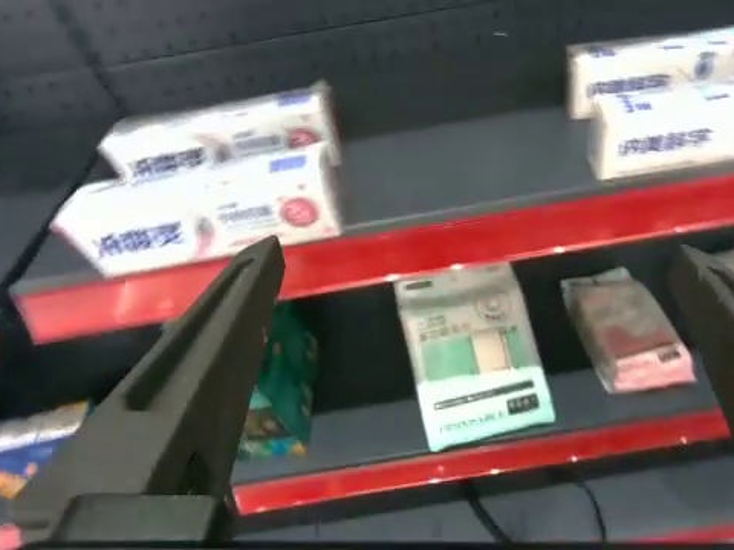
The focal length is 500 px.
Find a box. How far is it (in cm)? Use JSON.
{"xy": [142, 226], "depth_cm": 36.5}
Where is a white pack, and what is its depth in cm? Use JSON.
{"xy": [716, 55], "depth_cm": 42.3}
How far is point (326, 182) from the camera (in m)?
0.36
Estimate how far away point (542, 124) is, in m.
0.47
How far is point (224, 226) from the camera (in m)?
0.37
